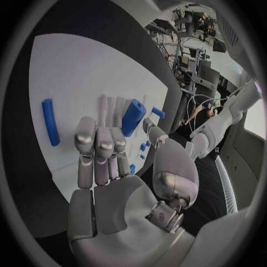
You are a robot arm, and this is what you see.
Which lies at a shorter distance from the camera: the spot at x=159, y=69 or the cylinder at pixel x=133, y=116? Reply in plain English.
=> Going with the cylinder at pixel x=133, y=116.
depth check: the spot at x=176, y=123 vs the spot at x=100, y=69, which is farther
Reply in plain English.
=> The spot at x=176, y=123 is the more distant one.
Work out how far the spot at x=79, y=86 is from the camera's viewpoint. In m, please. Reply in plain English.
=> It's roughly 0.084 m from the lens.
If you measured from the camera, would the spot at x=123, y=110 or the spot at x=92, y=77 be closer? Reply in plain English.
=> The spot at x=92, y=77 is nearer the lens.
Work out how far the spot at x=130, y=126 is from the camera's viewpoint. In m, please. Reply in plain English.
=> I'd say 0.158 m.
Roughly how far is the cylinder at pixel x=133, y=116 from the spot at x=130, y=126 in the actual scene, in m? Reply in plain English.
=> Looks like 0.021 m.
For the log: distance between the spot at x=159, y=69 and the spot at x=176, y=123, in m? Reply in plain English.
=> My estimate is 1.402 m.
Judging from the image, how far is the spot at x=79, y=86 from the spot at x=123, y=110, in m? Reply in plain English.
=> Best guess: 0.097 m.
